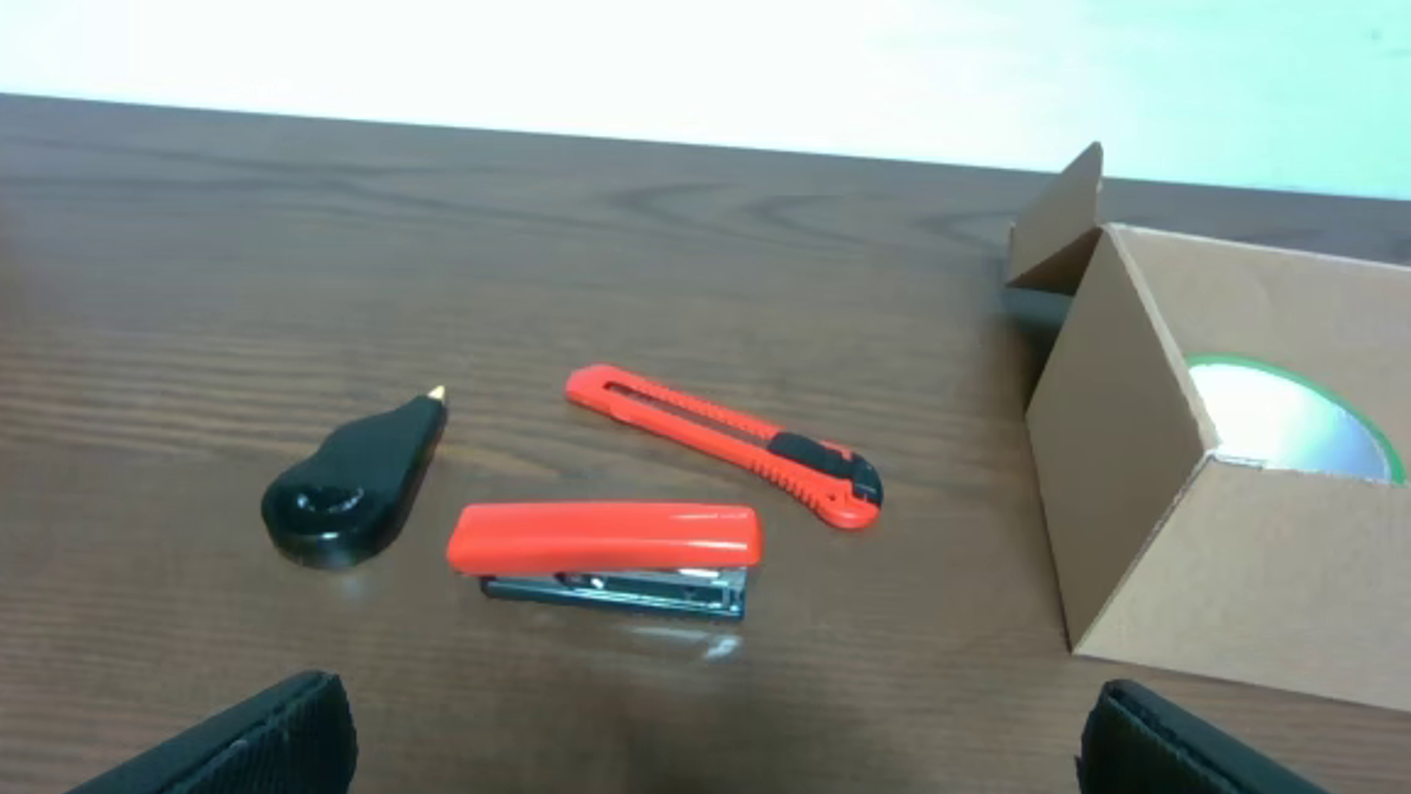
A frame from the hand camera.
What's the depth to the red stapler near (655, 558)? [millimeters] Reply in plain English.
The red stapler near (655, 558) is at a depth of 255 mm.
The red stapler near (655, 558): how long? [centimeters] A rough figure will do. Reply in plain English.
Lengthwise, the red stapler near (655, 558) comes in at around 10 cm.
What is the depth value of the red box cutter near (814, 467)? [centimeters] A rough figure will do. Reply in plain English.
The estimated depth of the red box cutter near (814, 467) from the camera is 32 cm.
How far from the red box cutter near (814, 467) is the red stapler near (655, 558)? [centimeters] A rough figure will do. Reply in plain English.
Going straight from the red stapler near (655, 558) to the red box cutter near (814, 467) covers 9 cm.
